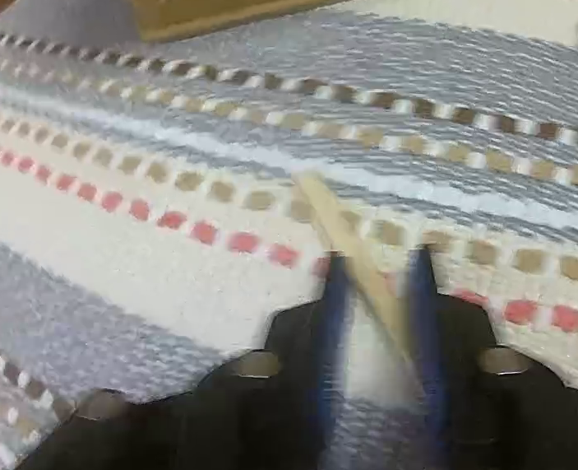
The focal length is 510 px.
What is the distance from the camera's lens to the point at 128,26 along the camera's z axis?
0.656ft

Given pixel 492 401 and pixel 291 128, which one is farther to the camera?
pixel 291 128

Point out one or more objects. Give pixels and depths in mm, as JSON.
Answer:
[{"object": "chopstick", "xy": [359, 266], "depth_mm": 135}, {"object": "mat", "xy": [71, 175], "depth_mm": 174}]

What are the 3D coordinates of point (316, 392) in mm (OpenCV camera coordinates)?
(4, 27, 83)

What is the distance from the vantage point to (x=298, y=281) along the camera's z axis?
13.8 centimetres

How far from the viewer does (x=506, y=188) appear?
0.132 meters

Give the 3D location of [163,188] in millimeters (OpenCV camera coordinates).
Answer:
(-41, -14, 161)

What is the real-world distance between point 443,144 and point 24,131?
0.167 m

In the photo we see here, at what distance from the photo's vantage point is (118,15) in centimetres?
20.6

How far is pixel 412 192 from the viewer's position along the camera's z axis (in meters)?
0.139

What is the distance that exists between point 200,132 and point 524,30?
11.8 centimetres

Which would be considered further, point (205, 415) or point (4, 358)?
point (4, 358)

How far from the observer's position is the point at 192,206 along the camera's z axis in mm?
156

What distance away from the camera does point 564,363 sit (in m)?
0.111

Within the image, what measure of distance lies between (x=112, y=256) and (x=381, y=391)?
0.091 metres

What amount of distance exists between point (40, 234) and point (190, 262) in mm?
64

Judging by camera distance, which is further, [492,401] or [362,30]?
[362,30]

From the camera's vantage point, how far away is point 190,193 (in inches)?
6.20
